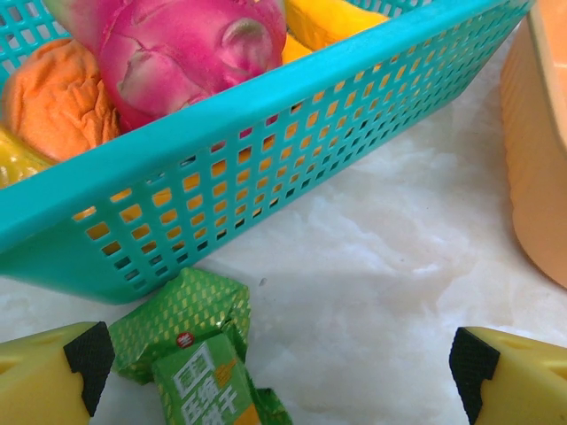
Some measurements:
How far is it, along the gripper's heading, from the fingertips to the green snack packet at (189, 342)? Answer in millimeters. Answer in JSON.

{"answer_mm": 33}

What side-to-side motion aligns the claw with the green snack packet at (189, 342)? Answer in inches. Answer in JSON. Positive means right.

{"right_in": -1.4}

